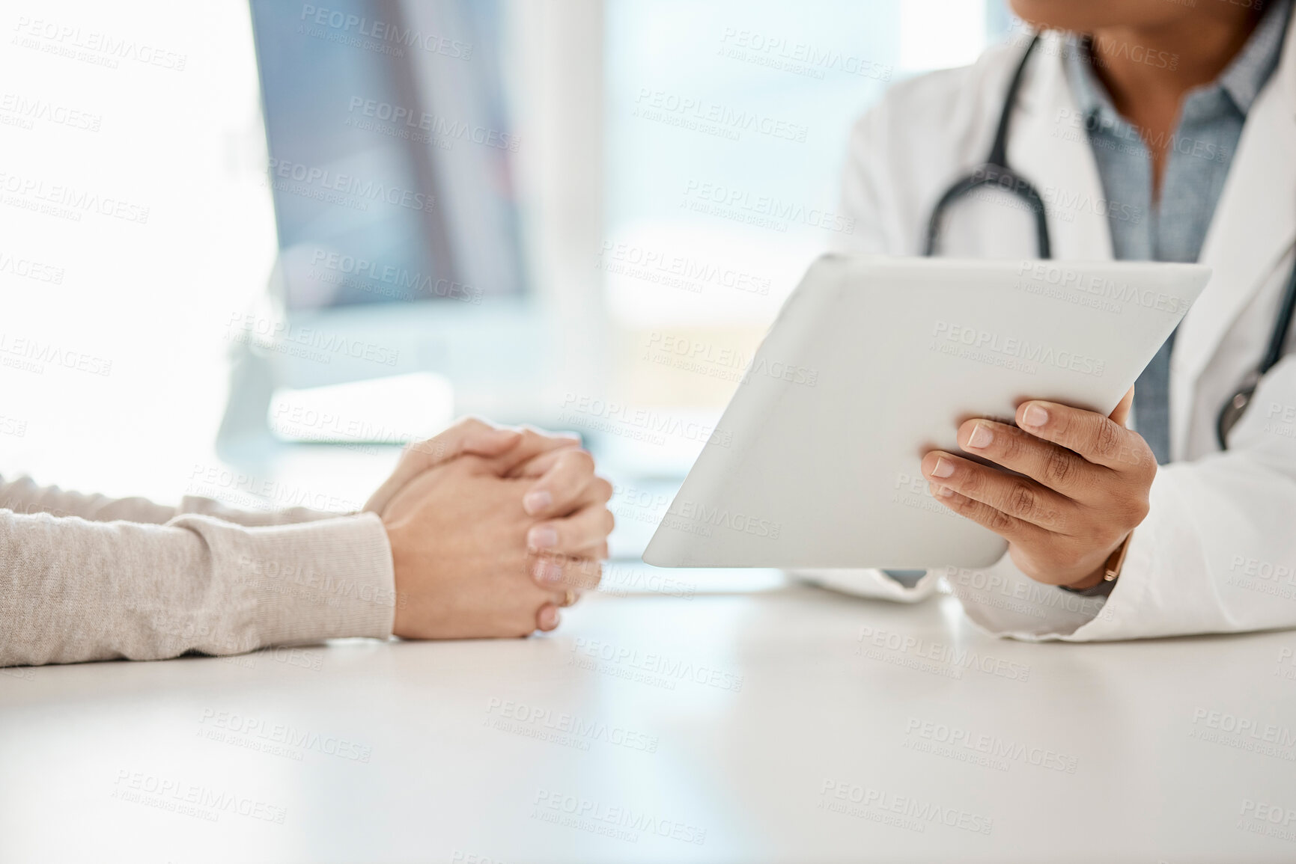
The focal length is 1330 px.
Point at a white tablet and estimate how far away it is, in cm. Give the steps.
Position in the image: (905, 403)
Opposite edges: (645, 555), (1204, 267)
Size in the image = sqrt((1204 - 645)**2 + (555 - 267)**2) = 629 px
Actual size ~ 27.0 cm
Depth = focal length * actual size / size in the image = 1330 * 27.0 / 629 = 57.1 cm
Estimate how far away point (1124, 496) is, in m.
0.638
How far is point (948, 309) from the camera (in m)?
0.532
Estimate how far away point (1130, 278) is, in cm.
53.7
